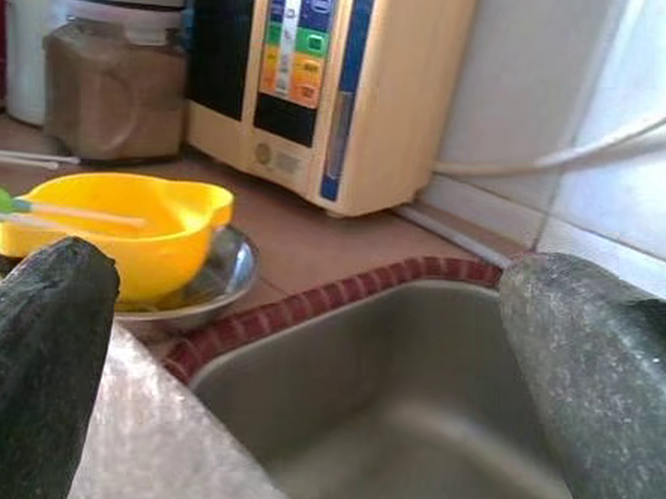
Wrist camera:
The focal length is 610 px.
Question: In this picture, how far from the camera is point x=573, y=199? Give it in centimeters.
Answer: 54.3 cm.

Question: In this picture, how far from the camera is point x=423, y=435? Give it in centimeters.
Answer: 52.7 cm.

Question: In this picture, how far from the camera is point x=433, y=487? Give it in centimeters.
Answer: 49.2 cm.

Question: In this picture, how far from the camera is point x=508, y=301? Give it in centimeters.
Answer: 9.8 cm.

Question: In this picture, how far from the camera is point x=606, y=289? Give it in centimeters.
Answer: 8.1 cm.

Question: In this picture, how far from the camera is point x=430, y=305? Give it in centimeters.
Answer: 50.4 cm.

